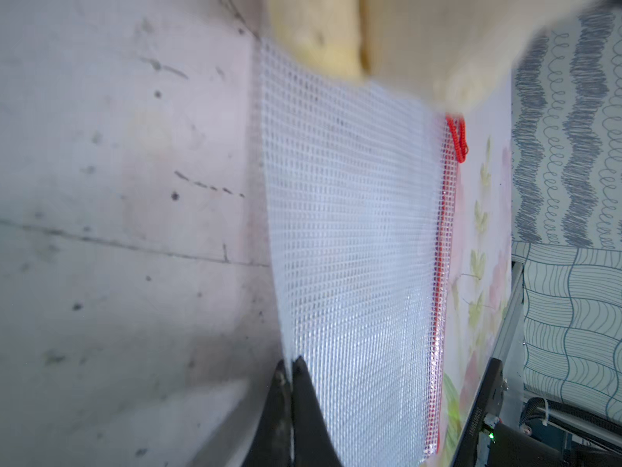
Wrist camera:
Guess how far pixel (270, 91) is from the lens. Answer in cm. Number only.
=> 8.0
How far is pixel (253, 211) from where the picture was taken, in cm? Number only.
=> 8.1
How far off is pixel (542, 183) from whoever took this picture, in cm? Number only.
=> 42.1
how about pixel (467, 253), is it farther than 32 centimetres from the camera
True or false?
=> False.
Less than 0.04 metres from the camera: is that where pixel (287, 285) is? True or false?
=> False.
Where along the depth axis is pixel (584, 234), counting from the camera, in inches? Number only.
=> 16.3
